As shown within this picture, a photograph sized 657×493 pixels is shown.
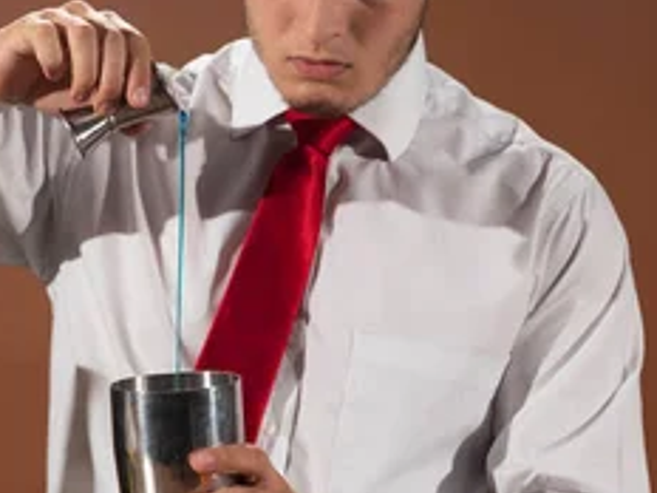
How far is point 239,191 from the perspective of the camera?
2655mm

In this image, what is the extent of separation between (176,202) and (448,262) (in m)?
0.36

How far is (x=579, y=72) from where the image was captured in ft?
9.89

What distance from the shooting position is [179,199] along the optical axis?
2.64 meters

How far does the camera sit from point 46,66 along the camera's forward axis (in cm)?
208

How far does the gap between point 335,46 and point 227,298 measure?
374 mm

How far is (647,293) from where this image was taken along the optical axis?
3.03 m

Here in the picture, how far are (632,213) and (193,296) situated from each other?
2.46 feet

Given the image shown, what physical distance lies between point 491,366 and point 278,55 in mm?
503

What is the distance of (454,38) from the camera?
298cm

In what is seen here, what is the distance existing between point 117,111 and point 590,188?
89 centimetres

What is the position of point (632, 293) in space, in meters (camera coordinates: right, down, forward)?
(0.41, 0.06, 2.79)

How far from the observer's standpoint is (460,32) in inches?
118

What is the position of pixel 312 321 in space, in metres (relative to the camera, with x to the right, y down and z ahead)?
(-0.02, 0.10, 2.62)

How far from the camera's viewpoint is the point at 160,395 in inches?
68.3

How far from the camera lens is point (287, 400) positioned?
259cm

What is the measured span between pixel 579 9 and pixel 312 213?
0.62m

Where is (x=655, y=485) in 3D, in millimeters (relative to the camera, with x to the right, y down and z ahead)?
(481, 354, 3043)
